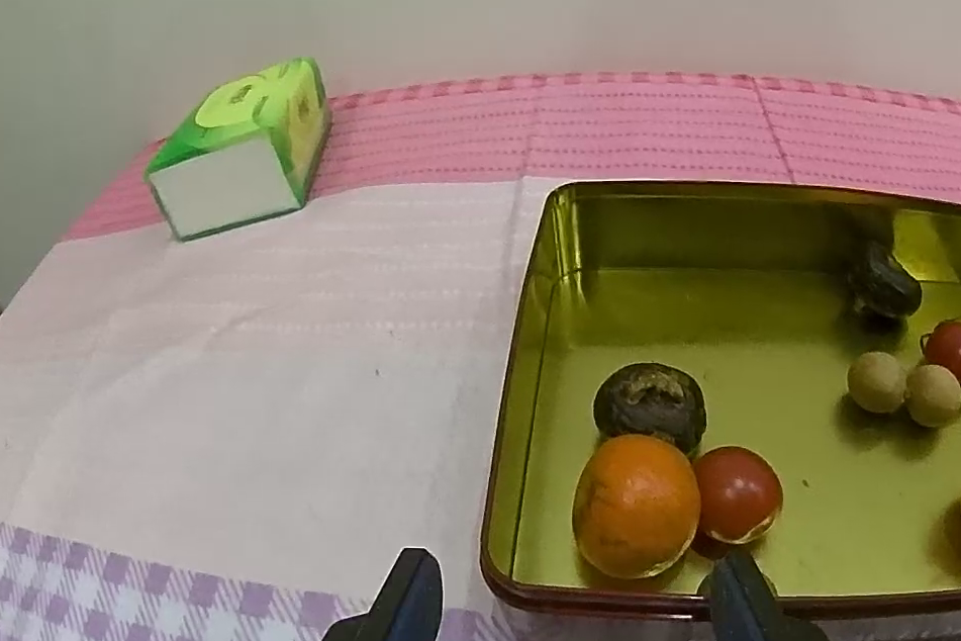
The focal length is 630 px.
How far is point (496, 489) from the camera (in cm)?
16.1
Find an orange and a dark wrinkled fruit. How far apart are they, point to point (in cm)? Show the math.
Orange: at (634, 518), depth: about 16.5 cm
Dark wrinkled fruit: at (651, 398), depth: about 20.4 cm
Gap across the image: about 3.3 cm
Depth gap = 20.4 - 16.5 = 3.9 cm
Distance = sqrt(gap across the image^2 + depth gap^2) = sqrt(3.3^2 + 3.9^2) = 5.1 cm
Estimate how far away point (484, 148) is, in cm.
37.4
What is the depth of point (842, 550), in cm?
19.1
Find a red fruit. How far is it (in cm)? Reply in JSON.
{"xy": [954, 344], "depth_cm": 21.5}
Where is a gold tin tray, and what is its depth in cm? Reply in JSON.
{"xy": [718, 280], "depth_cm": 27.5}
